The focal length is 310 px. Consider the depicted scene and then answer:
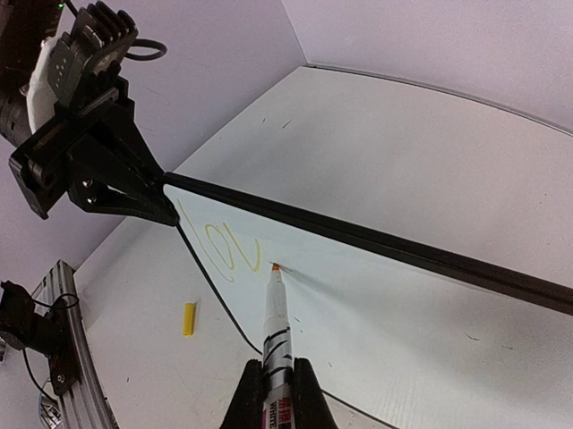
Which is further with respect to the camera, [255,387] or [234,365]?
[234,365]

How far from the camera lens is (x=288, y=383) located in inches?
3.15

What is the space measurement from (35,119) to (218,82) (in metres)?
0.524

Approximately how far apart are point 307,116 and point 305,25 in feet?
0.883

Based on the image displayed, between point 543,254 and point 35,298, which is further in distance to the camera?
point 35,298

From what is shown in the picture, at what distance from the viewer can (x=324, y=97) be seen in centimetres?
56.1

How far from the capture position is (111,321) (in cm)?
42.2

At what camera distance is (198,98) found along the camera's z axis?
59.9cm

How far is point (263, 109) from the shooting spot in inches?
24.41

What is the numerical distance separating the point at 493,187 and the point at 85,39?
1.328 feet

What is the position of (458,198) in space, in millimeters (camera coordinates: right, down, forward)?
(213, -20, 325)

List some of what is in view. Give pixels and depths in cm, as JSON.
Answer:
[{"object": "marker", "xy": [275, 322], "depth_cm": 10.7}, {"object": "whiteboard", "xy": [403, 313], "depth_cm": 10.5}]

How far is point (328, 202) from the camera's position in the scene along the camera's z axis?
40.0 centimetres

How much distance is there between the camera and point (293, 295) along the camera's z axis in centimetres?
15.2

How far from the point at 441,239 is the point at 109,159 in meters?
0.318

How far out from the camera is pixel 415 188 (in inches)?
14.14

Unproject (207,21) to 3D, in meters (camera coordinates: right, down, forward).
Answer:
(-0.147, -0.394, 0.528)

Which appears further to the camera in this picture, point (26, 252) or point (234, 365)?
point (26, 252)
